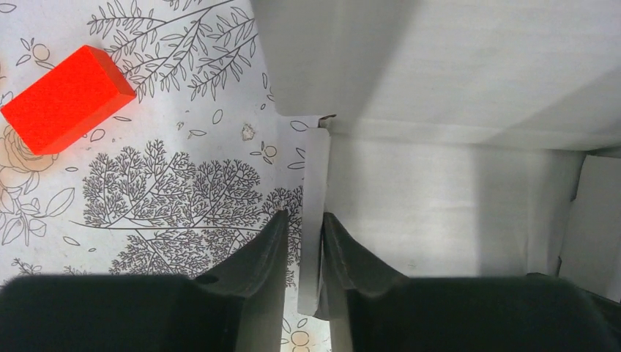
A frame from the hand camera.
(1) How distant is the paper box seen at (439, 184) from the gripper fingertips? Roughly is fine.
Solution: about 6 centimeters
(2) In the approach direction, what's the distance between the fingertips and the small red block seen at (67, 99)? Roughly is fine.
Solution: about 3 centimeters
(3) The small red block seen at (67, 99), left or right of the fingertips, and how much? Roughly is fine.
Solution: 10 centimeters left
